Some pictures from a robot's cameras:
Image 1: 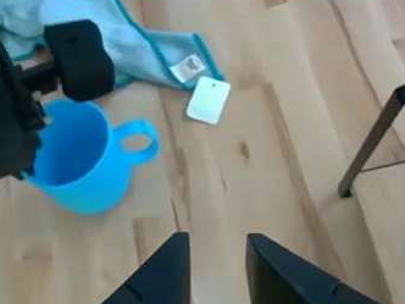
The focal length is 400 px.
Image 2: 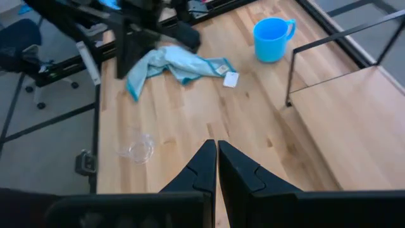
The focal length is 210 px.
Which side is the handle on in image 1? left
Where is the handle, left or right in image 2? right
